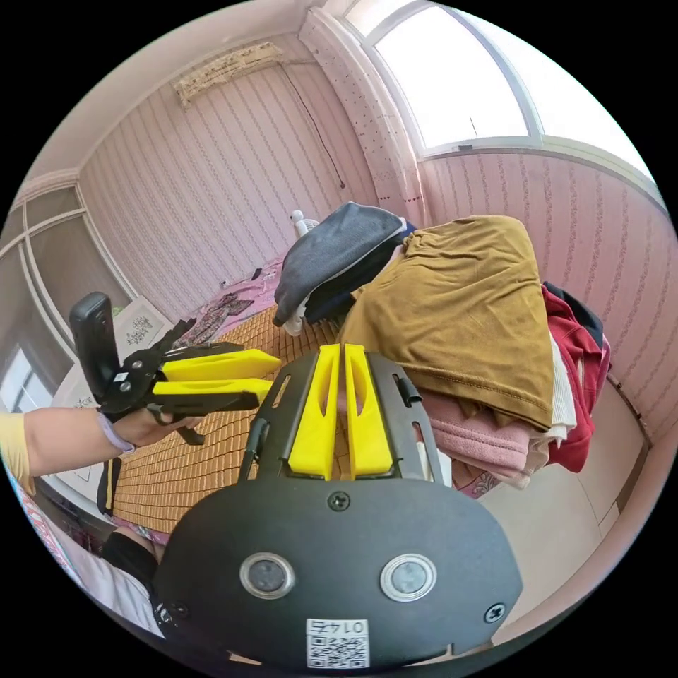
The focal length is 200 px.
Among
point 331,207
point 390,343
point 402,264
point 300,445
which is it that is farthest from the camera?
point 331,207

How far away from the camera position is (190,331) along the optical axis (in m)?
1.054

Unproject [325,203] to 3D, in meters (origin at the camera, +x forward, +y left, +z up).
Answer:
(1.612, 0.138, 1.374)

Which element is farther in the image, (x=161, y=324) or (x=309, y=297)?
(x=161, y=324)

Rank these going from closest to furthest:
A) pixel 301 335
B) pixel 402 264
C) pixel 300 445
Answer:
pixel 300 445
pixel 402 264
pixel 301 335

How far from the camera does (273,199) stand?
145.8 cm

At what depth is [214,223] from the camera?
4.574 feet

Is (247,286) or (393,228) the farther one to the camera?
(247,286)

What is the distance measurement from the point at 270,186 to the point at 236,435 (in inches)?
76.70

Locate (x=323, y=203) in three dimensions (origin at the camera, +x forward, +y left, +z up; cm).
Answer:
(161.0, 15.8, 136.4)

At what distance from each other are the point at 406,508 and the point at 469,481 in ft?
1.078

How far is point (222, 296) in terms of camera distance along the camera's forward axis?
1.464 metres

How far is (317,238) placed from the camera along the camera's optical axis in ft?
1.528

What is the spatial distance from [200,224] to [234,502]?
2148 mm

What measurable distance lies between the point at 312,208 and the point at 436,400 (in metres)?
2.002

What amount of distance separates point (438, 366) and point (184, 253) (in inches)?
86.77

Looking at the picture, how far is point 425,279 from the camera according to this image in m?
0.258

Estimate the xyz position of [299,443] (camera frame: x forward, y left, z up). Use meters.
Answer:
(0.065, 0.015, -0.035)

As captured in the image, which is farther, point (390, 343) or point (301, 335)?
point (301, 335)

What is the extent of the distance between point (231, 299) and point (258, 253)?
0.747 m

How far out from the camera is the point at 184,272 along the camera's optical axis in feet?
4.980

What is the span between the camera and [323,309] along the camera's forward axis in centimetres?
44.7

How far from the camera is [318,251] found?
428mm
